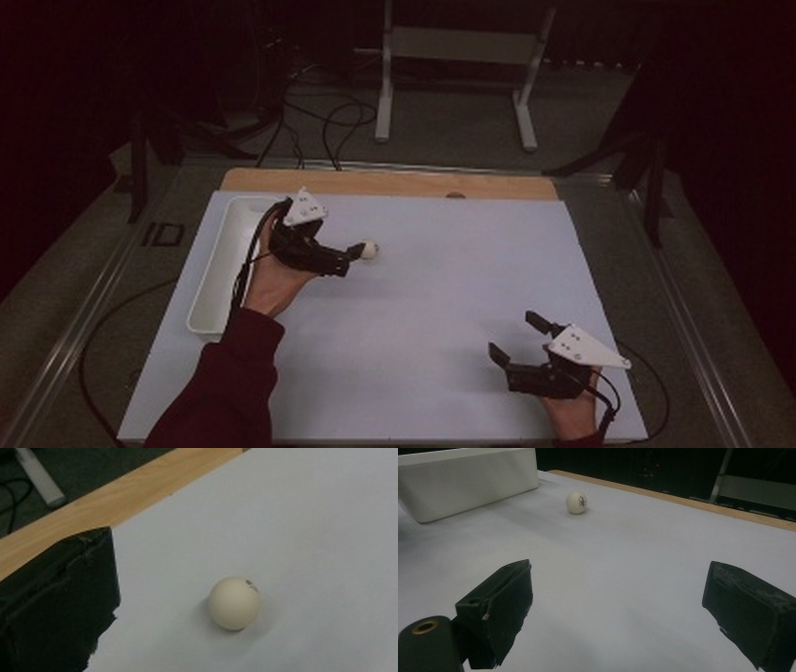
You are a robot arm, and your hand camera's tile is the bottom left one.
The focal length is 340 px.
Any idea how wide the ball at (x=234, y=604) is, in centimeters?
3.9 centimeters
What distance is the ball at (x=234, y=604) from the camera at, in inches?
9.5 inches
